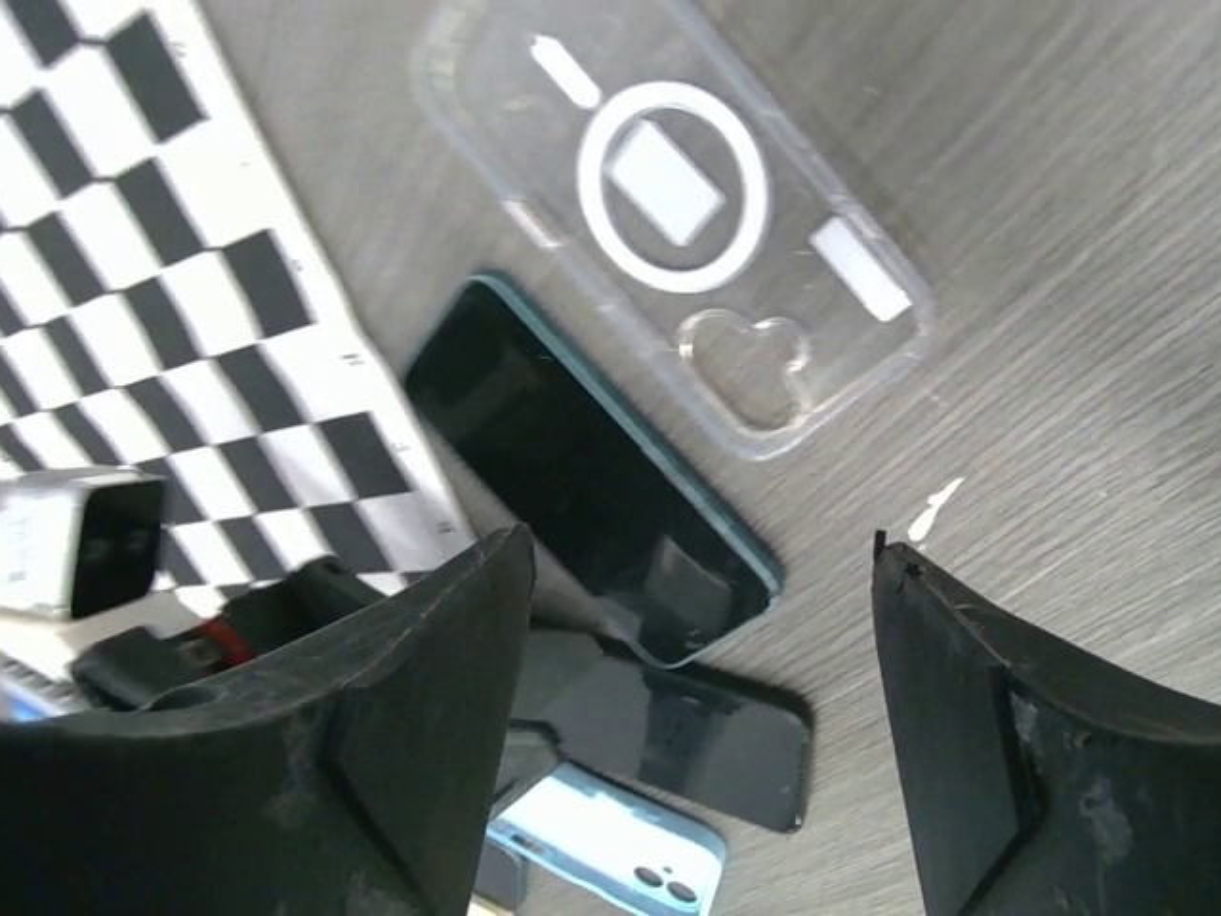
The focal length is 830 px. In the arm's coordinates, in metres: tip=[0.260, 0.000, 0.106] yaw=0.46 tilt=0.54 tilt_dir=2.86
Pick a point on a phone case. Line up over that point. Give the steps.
Phone case: pixel (674, 191)
Going straight down, the gripper lands at: (852, 353)
Error right in the picture ~ -0.054 m
Error up in the picture ~ 0.040 m
Picture right, in the arm's axes = (cos(yaw), sin(yaw)) = (cos(0.46), sin(0.46)) = (0.896, 0.444)
Picture up, in the arm's axes = (-sin(yaw), cos(yaw)) = (-0.444, 0.896)
Move = error right * picture right + error up * picture up = -0.054 * (0.896, 0.444) + 0.040 * (-0.444, 0.896) = (-0.066, 0.012) m
Target = tip + move = (0.260, 0.000) + (-0.066, 0.012) = (0.194, 0.012) m
Length of the move = sqrt((-0.066)**2 + 0.012**2) = 0.067 m
Lined up before moving (within 0.02 m)? 0.067 >= 0.02, so no
